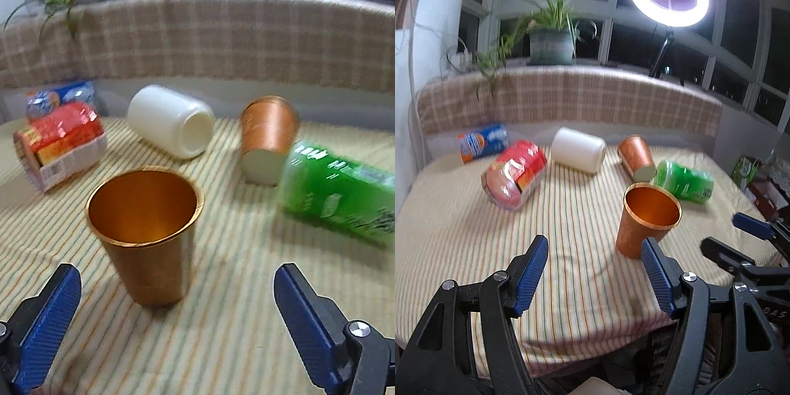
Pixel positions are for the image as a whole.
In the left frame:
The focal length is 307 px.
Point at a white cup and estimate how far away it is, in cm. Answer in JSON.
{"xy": [172, 126], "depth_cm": 34.0}
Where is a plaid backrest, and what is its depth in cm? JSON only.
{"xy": [234, 39], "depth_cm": 39.9}
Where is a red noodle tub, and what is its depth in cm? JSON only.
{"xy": [62, 148], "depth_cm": 32.2}
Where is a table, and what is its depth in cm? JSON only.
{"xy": [234, 353], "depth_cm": 17.9}
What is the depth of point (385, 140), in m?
0.363
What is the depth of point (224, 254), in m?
0.250
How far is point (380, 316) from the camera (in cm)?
17.8
